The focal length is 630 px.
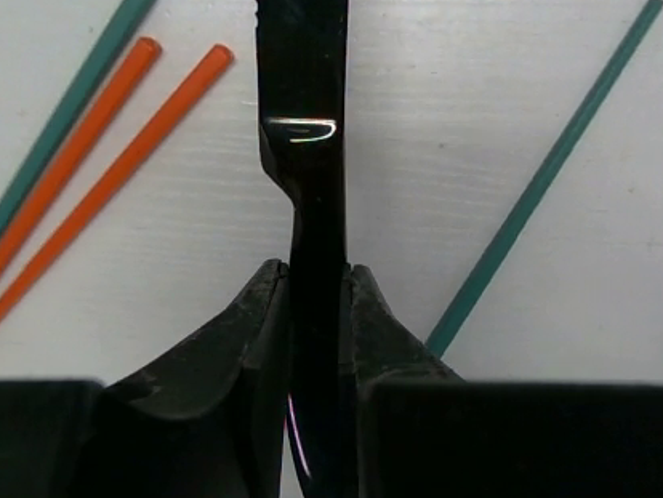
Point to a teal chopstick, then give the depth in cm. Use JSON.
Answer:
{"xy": [546, 173], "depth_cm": 20.3}

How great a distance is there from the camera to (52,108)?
7.98 inches

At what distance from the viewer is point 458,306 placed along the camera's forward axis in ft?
0.719

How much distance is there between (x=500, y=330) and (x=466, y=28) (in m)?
0.104

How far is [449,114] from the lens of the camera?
0.654ft

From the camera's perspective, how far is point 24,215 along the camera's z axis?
0.212 metres

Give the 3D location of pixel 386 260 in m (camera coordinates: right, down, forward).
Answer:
(0.019, 0.004, 0.216)

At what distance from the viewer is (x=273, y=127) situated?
0.134 meters

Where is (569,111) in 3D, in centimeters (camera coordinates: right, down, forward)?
(7.6, -4.4, 19.8)

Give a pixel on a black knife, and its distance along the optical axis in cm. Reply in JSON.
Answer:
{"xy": [308, 56], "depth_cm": 12.8}

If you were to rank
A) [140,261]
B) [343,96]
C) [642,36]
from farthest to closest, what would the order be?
[140,261], [642,36], [343,96]

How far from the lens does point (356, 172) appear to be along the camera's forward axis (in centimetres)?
20.6

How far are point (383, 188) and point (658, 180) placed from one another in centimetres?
9.1

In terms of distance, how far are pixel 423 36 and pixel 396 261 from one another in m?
0.075

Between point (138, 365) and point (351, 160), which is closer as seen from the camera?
point (351, 160)

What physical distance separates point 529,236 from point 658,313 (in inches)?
2.18

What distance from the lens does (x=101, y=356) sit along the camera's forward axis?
0.231 m

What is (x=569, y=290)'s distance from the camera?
21.7cm
